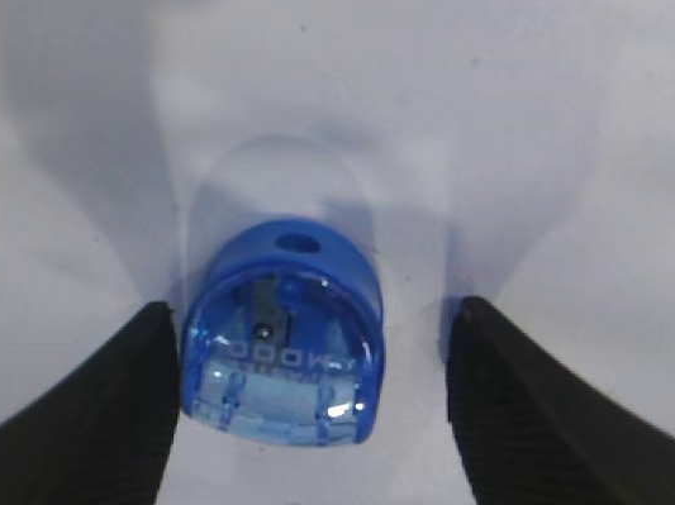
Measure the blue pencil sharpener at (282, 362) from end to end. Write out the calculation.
Physical span ≈ 4.1 cm
Opposite edges: (276, 443), (294, 219)
Span in pixels = √((294 - 276)² + (443 - 219)²) = 225 px
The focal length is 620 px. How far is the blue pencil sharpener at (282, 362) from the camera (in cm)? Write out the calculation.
Depth = focal length · physical span / span in pixels = 620 · 4.1 / 225 = 11.3 cm
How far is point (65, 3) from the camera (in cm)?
10.7
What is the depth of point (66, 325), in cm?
13.0
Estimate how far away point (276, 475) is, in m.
0.139
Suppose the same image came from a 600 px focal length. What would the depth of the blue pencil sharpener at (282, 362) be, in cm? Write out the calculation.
Depth = focal length · physical span / span in pixels = 600 · 4.1 / 225 = 10.9 cm
